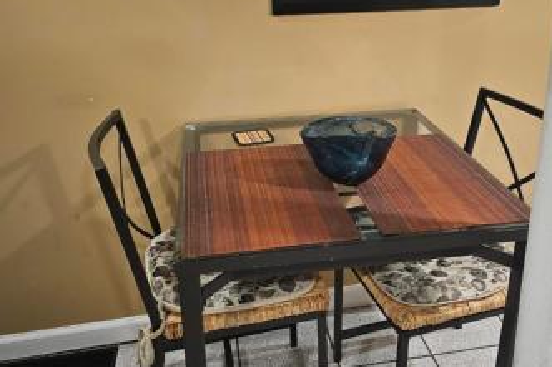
The distance from the camera to the wooden tabletop located at 315,205 is one hundred fifty-eight centimetres.
The blue glass bowl has a depth from the camera of one hundred sixty centimetres.
The patterned chair cushion located at 225,294 lies at roughly one hundred sixty-eight centimetres from the camera.
The camera sees the metal chair located at 211,322 at a depth of one hundred sixty-three centimetres.
